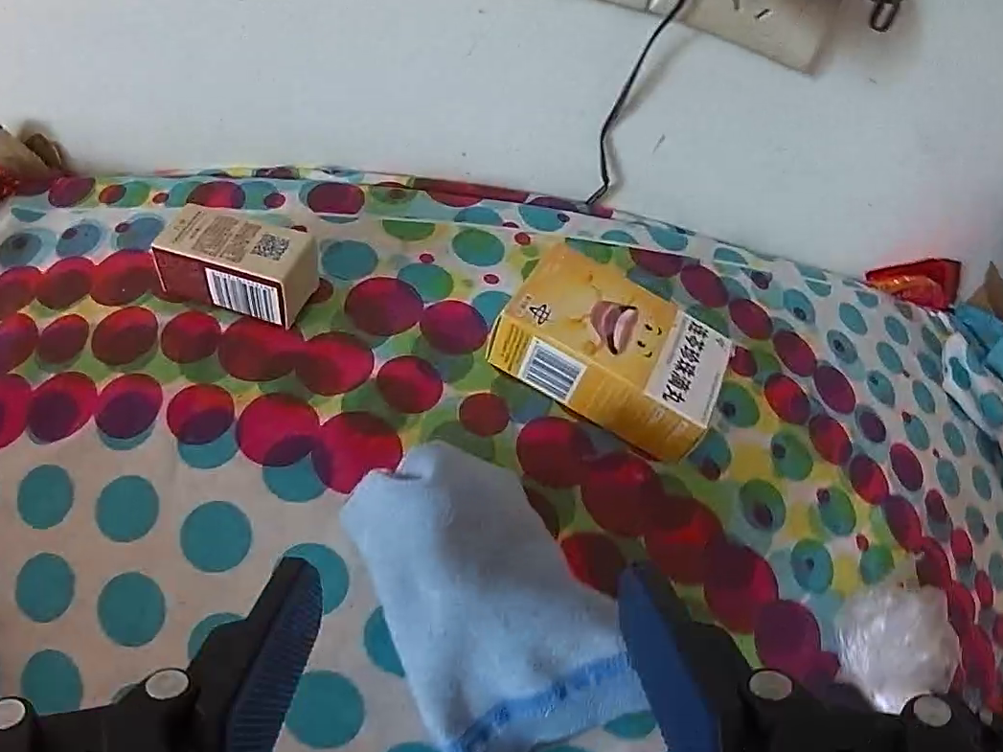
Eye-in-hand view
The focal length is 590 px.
Query: In the image, going from the yellow medicine box at (581,332) to the dotted cloth at (80,467), is the direction up or down?
Result: Down.
Query: The yellow medicine box at (581,332) is the target. Which way does the dotted cloth at (80,467) have to move in the image to reach it, right or left?
Result: Right.
